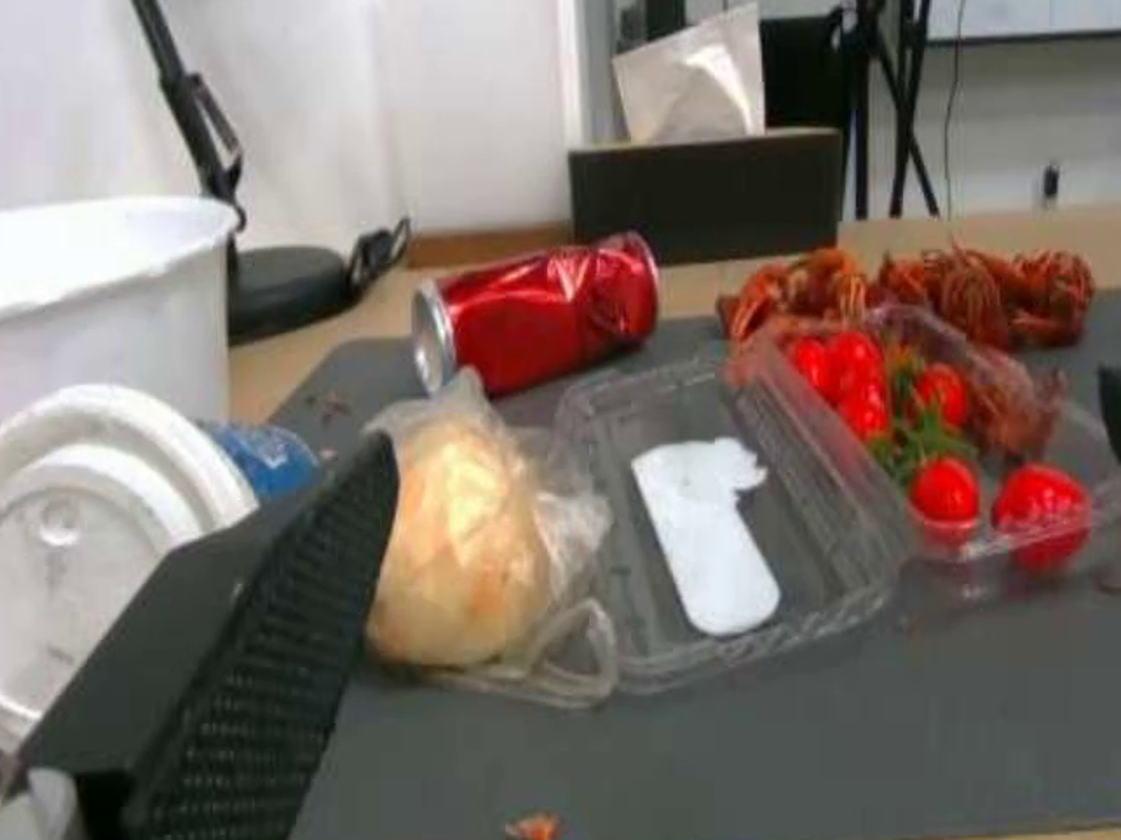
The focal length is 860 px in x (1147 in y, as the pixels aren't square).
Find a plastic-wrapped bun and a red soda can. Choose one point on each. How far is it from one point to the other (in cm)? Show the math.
Plastic-wrapped bun: at (471, 544), depth: about 27.9 cm
Red soda can: at (537, 309), depth: about 49.1 cm
Offset in the image plane: about 6.7 cm
Depth offset = 49.1 - 27.9 = 21.2 cm
Straight-line distance = sqrt(offset in the image plane^2 + depth offset^2) = sqrt(6.7^2 + 21.2^2) = 22.2 cm
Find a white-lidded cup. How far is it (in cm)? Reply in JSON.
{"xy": [65, 539], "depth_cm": 23.7}
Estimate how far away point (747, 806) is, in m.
0.234
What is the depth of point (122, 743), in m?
0.066
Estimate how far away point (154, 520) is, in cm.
23.8
